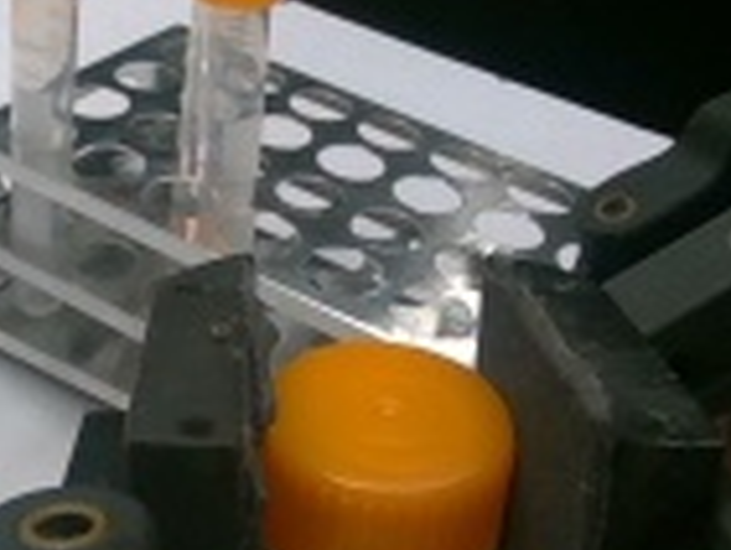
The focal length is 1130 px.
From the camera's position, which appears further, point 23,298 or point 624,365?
point 23,298

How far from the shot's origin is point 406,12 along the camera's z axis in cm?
126.5

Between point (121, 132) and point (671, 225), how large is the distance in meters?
0.19

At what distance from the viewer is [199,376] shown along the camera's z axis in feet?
0.28

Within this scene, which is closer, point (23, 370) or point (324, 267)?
point (324, 267)

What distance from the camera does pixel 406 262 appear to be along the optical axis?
0.27 meters

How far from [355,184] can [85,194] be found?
7.0cm

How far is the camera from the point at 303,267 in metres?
0.26

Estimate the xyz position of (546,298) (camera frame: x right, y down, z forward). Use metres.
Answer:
(0.015, 0.002, 0.099)

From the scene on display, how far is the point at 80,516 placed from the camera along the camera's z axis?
0.232 feet

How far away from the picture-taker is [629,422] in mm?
78

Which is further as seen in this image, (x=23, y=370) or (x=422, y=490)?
(x=23, y=370)

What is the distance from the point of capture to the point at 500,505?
9.4 centimetres

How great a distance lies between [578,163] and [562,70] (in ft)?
2.36

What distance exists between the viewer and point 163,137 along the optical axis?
0.996 feet

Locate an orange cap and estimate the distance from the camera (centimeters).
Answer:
[391, 469], 9.0 centimeters

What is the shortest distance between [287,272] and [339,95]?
0.09 m

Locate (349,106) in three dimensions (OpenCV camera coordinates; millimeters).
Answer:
(-6, -49, 334)
